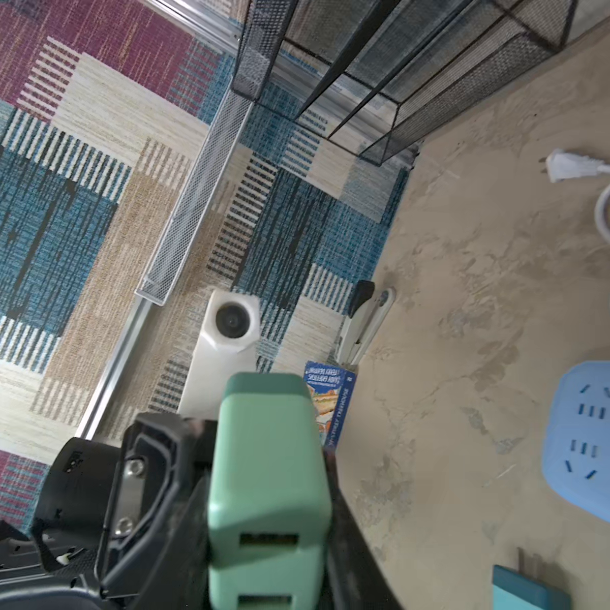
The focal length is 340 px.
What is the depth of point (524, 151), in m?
0.43
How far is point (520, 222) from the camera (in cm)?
39.5
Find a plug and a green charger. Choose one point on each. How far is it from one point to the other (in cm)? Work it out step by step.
Plug: at (566, 166), depth ≈ 34.4 cm
Green charger: at (268, 490), depth ≈ 7.0 cm
Offset in the image plane ≈ 34.3 cm
Depth offset = 34.4 − 7.0 = 27.4 cm
Straight-line distance = √(offset in the image plane² + depth offset²) = √(34.3² + 27.4²) = 43.9 cm
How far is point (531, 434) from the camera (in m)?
0.30
